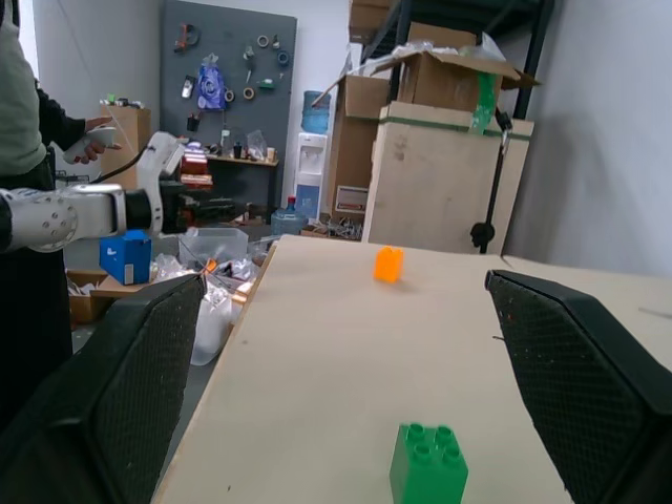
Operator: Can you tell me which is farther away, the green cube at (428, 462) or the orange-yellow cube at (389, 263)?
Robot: The orange-yellow cube is deeper.
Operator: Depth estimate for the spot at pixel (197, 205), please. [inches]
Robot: Somewhere near 20.1 inches.
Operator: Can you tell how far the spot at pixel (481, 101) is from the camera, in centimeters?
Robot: I'd say 110.7 centimeters.
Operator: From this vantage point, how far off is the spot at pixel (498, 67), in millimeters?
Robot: Its depth is about 1084 millimeters.
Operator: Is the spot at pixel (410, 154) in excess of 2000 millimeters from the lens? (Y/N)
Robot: N
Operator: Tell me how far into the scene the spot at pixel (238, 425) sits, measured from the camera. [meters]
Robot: Roughly 0.274 meters.
